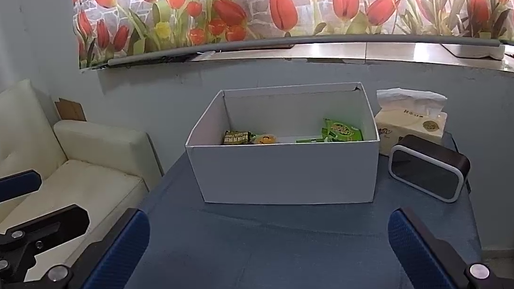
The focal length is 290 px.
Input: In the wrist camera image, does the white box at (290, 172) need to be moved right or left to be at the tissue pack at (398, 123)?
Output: right
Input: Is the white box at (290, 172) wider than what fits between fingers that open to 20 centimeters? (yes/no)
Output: yes
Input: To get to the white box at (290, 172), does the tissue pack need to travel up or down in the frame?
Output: down
